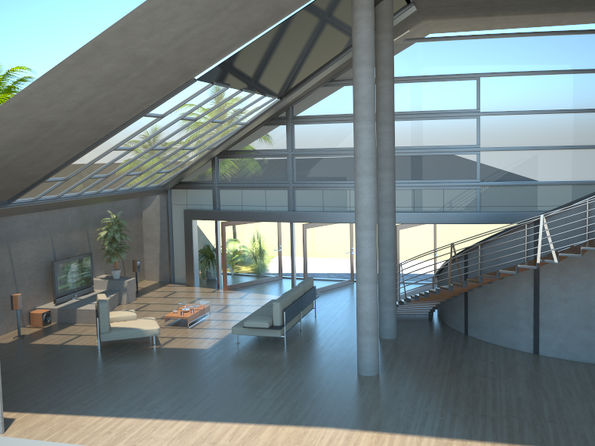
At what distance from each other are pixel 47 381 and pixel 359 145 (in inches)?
267

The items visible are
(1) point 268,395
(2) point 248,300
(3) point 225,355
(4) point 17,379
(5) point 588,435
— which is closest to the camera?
(5) point 588,435

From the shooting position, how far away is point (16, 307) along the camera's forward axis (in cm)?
1457

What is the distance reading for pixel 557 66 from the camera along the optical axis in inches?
647

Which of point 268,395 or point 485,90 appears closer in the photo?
point 268,395

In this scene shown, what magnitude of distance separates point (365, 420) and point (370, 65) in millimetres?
5671

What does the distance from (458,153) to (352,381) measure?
25.7 feet

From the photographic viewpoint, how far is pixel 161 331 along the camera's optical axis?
587 inches

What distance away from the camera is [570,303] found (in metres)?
12.1

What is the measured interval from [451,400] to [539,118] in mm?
8918

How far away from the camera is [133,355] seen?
43.3ft

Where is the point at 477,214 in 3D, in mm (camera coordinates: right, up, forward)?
(4534, 210, 16804)

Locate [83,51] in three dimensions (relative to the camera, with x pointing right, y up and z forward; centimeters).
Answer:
(-279, 223, 870)

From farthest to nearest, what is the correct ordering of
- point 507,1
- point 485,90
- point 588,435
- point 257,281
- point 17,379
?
point 257,281, point 485,90, point 507,1, point 17,379, point 588,435

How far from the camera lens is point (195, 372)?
12.1 meters

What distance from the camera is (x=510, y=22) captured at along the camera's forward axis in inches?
674

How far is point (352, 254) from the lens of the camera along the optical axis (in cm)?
1962

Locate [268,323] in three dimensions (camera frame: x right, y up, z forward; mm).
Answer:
(-575, -1988, 13332)

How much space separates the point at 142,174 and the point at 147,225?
4.14 m

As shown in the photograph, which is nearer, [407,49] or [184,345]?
[184,345]

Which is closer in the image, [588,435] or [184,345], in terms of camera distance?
[588,435]

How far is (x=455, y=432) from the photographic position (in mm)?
9258

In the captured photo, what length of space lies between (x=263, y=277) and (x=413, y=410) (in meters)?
10.5
